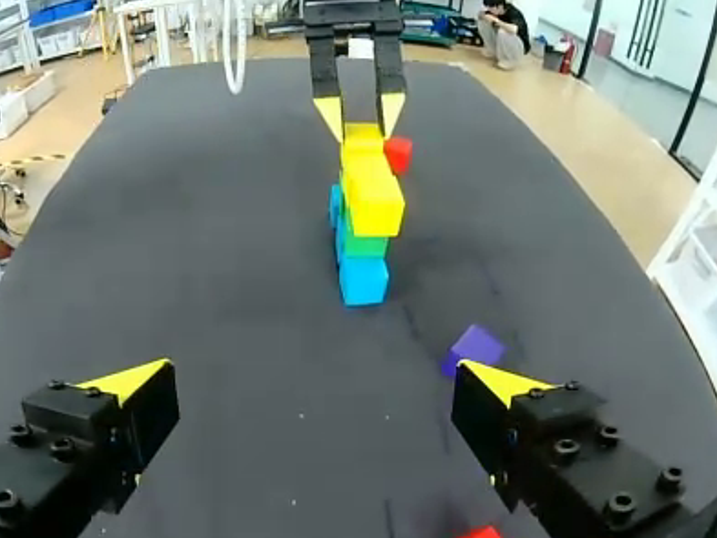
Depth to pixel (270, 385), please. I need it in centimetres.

24.3 cm or so.

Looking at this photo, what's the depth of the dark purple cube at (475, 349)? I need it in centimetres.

Depth: 24.3 cm.

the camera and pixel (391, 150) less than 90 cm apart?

yep

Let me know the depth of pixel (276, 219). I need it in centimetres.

It's 35.3 cm away.

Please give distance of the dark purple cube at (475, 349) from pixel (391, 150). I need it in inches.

About 9.8 in apart.

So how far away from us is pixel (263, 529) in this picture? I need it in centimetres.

I'd estimate 17.8 cm.

